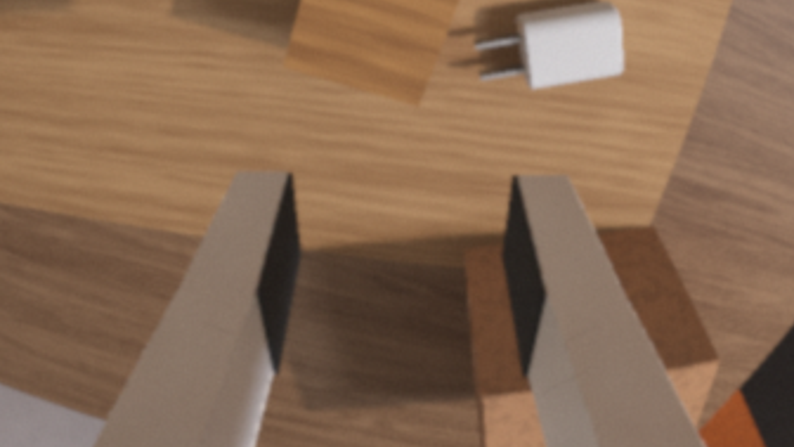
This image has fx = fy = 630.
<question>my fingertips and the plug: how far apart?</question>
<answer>Roughly 0.128 m</answer>
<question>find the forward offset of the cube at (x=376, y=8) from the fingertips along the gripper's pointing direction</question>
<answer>Roughly 0.086 m</answer>
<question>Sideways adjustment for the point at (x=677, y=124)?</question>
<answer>Right 0.116 m</answer>
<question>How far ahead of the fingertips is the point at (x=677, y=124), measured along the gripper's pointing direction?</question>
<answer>Roughly 0.130 m</answer>
